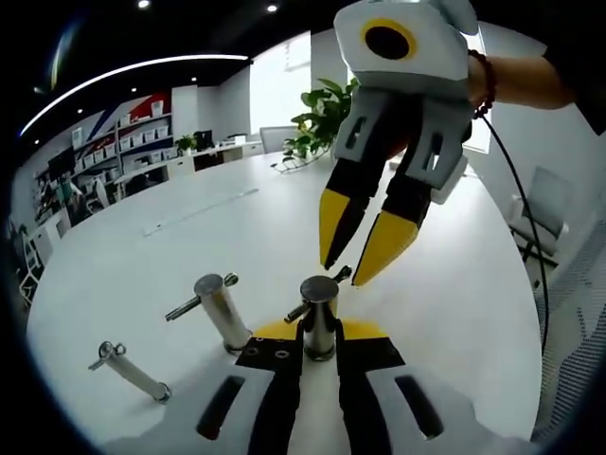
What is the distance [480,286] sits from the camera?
0.543 ft

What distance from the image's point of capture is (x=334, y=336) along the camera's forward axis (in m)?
0.11

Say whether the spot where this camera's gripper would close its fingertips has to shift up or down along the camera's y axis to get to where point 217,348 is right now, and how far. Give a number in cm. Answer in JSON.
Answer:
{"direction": "down", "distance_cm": 3.3}

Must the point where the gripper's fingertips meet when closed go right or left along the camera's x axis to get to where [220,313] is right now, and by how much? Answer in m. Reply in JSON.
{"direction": "left", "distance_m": 0.059}

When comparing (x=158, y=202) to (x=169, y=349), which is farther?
(x=158, y=202)

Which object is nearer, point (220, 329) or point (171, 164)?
point (220, 329)

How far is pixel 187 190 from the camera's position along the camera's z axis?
532 mm

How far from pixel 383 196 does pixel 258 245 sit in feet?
0.97

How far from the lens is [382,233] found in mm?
102

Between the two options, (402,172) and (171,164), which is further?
(171,164)

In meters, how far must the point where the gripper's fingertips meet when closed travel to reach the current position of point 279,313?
0.06

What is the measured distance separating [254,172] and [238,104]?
4.46m

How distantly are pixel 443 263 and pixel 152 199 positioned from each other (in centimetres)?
75.2

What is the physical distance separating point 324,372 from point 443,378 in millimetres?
89

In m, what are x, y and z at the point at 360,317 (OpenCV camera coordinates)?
(0.038, 0.073, 0.155)

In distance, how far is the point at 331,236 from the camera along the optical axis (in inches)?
4.72

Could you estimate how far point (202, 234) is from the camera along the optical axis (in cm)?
28.1

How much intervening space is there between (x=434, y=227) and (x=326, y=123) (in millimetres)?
541

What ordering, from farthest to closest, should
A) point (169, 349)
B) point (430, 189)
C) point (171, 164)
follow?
point (171, 164)
point (169, 349)
point (430, 189)

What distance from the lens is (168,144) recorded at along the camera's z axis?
11.772ft

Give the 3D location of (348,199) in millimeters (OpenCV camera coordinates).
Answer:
(19, -18, 113)

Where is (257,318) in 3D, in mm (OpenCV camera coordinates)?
(-50, 74, 155)

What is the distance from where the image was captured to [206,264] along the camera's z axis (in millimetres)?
215

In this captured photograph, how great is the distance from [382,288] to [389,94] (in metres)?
0.17

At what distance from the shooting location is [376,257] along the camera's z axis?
0.341 ft

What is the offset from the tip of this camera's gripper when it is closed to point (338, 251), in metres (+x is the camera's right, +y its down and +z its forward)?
(0.011, -0.045, 0.009)

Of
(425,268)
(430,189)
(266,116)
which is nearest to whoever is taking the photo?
(430,189)
